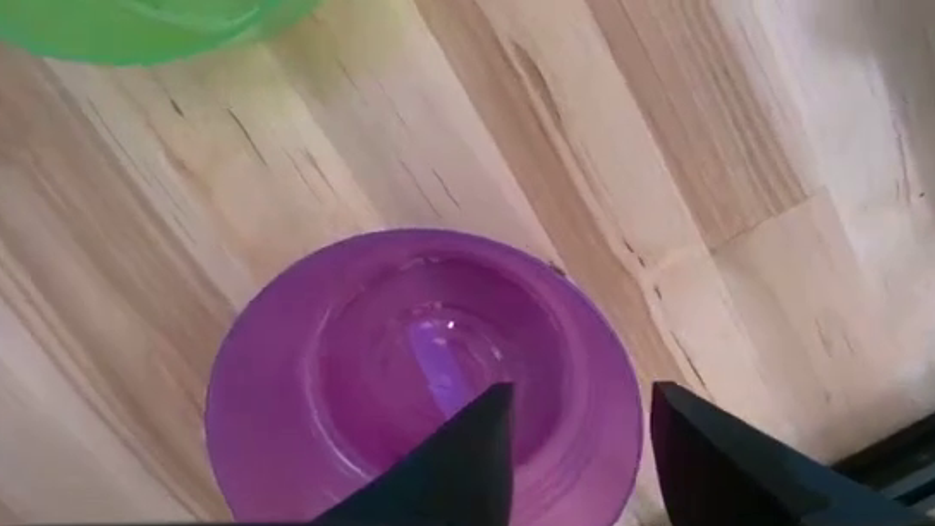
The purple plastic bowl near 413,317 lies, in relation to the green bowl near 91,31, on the right side of it in the image.
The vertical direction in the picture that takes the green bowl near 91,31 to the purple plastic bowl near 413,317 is down.
